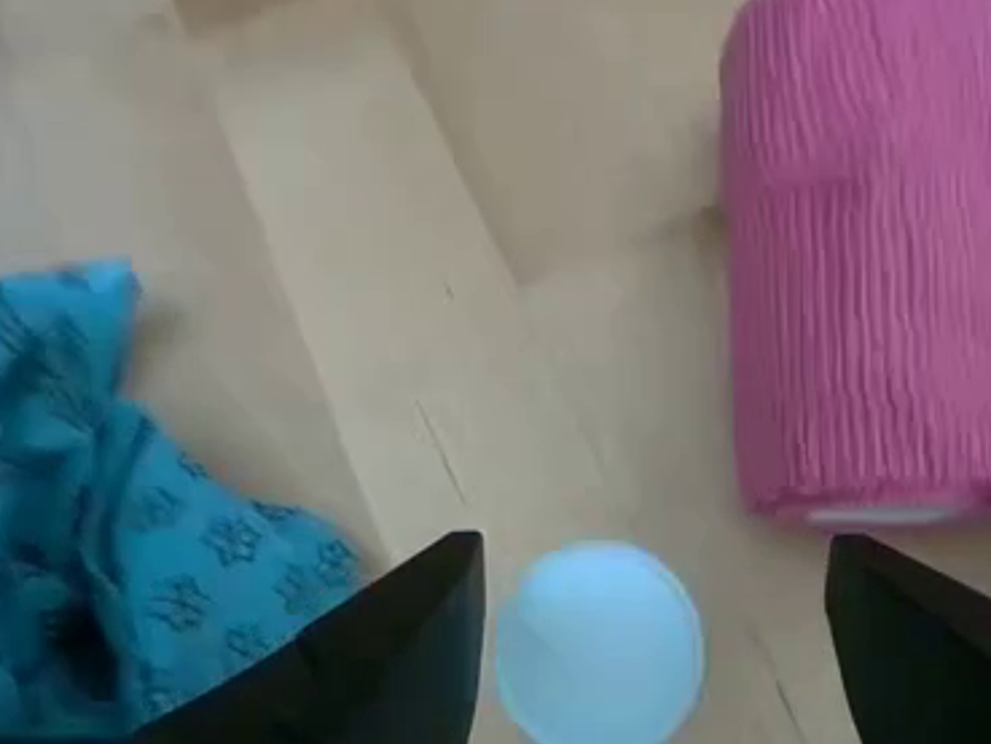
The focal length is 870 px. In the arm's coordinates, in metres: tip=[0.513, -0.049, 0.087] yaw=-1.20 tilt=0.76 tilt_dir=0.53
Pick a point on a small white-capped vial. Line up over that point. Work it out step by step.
Small white-capped vial: at (602, 651)
Going straight down, the gripper lands at: (649, 569)
Gap right in the image ≈ -0.006 m
Gap up in the image ≈ -0.010 m
Image right, in the arm's axes = (cos(yaw), sin(yaw)) = (cos(-1.20), sin(-1.20)) = (0.362, -0.932)
Image up, in the arm's axes = (-sin(yaw), cos(yaw)) = (0.932, 0.362)
Move = gap right × image right + gap up × image up = -0.006 × (0.362, -0.932) + (-0.010) × (0.932, 0.362) = (-0.011, 0.002) m
Target = tip + move = (0.513, -0.049) + (-0.011, 0.002) = (0.502, -0.047) m
Length of the move = √((-0.011)² + 0.002²) = 0.011 m
Lined up already (within 0.02 m)? 0.011 < 0.02, so yes
